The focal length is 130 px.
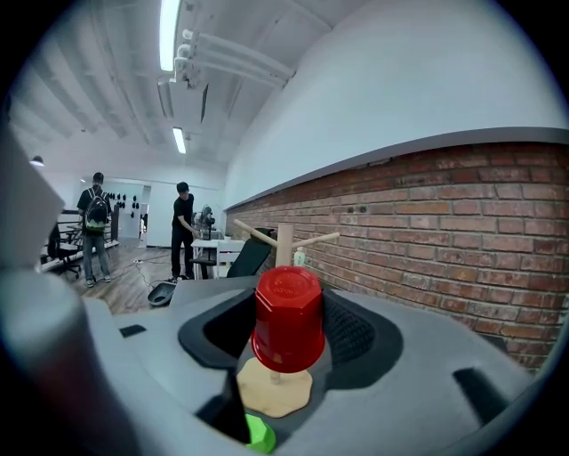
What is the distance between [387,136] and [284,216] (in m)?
1.004

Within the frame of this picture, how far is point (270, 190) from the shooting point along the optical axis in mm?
1326

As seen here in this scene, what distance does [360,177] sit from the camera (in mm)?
649

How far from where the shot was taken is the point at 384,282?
501 millimetres

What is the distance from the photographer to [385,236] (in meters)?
0.528

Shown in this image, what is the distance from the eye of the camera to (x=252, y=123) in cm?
224.6

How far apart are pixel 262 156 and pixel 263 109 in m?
1.096

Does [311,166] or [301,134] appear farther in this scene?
[301,134]

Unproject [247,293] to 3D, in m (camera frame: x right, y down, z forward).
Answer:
(-0.028, 0.051, 0.088)

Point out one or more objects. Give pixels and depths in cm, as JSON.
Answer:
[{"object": "single red cup", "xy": [286, 321], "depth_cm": 7.8}]

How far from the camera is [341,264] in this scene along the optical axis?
2.325ft

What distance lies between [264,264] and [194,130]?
3540 mm

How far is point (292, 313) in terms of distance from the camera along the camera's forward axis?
77 mm

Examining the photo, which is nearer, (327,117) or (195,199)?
(327,117)

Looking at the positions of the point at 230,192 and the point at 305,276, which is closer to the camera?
the point at 305,276

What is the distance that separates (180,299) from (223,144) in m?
4.039

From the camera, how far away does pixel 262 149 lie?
61.25 inches

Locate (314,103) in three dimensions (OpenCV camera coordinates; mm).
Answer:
(206, -880, 782)
